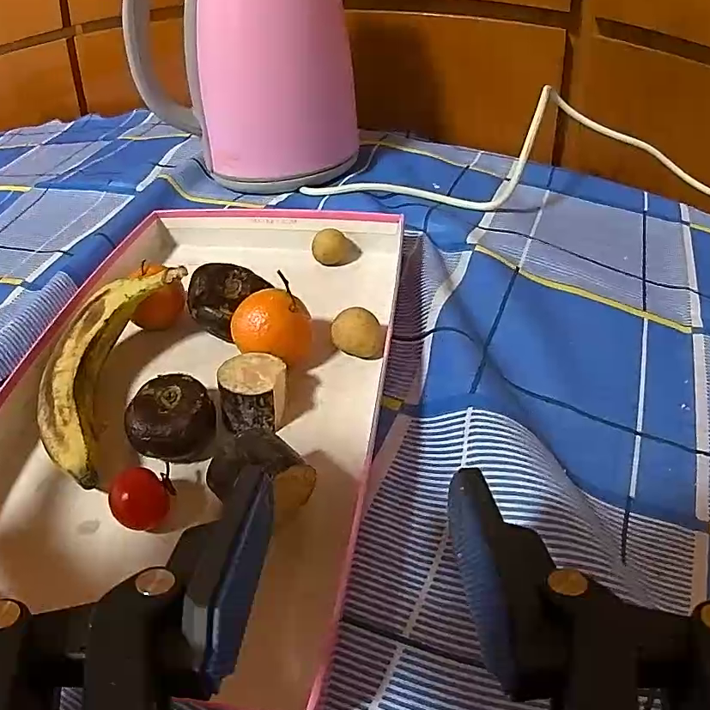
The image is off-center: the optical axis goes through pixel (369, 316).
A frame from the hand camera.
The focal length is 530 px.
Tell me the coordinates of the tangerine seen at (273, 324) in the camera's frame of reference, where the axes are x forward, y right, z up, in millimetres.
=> (255, -42, 8)
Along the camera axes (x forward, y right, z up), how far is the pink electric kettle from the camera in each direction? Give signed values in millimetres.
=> (375, -73, 224)
